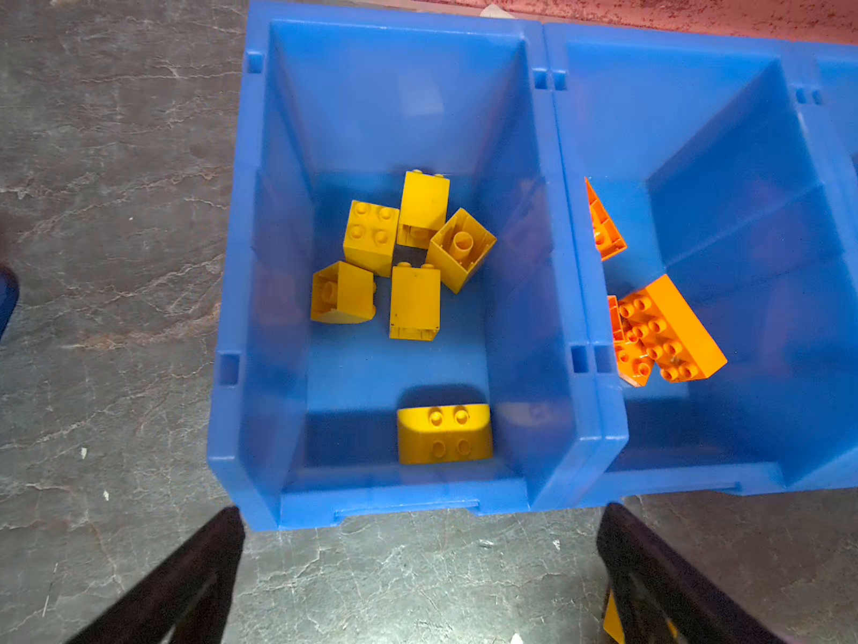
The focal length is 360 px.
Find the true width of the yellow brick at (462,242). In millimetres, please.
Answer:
Roughly 39 mm.
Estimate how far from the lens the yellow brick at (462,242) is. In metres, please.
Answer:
Roughly 0.240 m.
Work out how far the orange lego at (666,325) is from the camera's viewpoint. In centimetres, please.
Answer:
Roughly 23.2 cm.
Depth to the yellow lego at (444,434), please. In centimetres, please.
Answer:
Roughly 22.6 cm.
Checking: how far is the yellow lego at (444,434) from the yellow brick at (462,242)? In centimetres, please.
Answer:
Roughly 11.6 cm.
